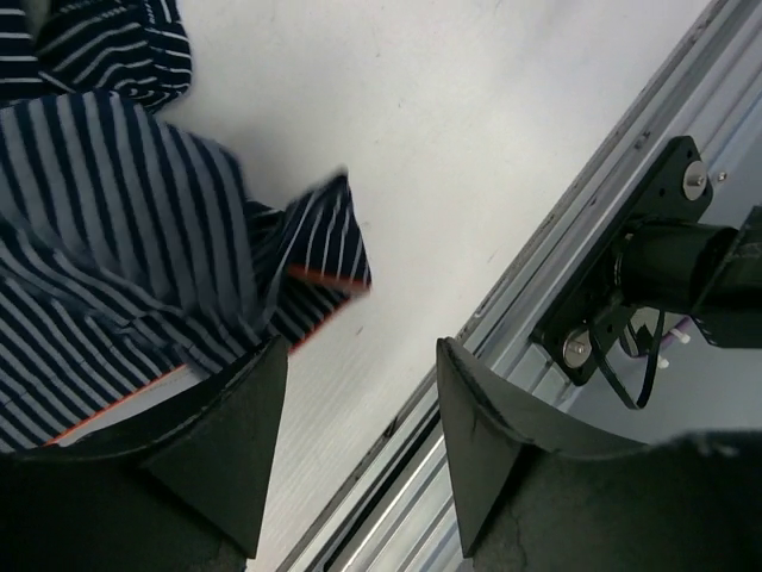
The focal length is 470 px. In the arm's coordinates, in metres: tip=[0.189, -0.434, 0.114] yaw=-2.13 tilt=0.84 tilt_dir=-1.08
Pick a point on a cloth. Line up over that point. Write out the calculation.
Cloth: pixel (99, 291)
Going straight down, the gripper lands at: (283, 292)
Error right in the image ≈ -0.077 m
Error up in the image ≈ 0.011 m
Image right, in the arm's axes = (cos(yaw), sin(yaw)) = (cos(-2.13), sin(-2.13)) = (-0.531, -0.848)
Image up, in the arm's axes = (-sin(yaw), cos(yaw)) = (0.848, -0.531)
Move = error right × image right + error up × image up = -0.077 × (-0.531, -0.848) + 0.011 × (0.848, -0.531) = (0.050, 0.059) m
Target = tip + move = (0.189, -0.434) + (0.050, 0.059) = (0.239, -0.375) m
Length of the move = √(0.050² + 0.059²) = 0.077 m
Lined up to begin with (within 0.02 m)? 0.077 ≥ 0.02, so no
